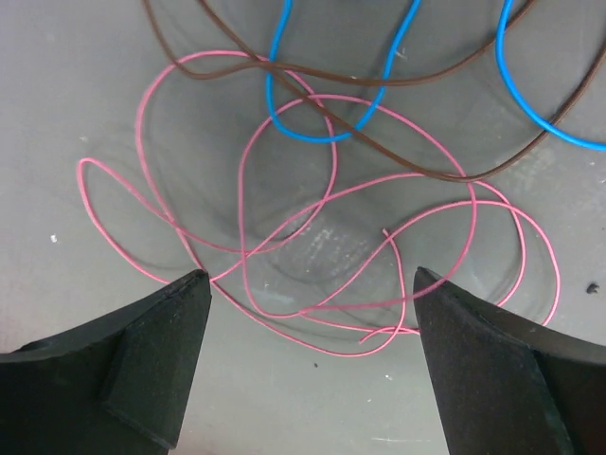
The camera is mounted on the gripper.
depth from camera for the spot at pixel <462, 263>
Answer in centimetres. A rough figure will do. ~15 cm
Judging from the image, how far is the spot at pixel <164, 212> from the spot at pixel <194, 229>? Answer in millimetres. ~15 mm
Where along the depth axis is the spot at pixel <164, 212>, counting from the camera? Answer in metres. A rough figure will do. ~0.17 m
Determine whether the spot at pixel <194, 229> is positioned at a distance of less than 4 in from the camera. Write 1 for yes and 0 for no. 0
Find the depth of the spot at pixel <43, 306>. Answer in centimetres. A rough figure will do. ~21 cm
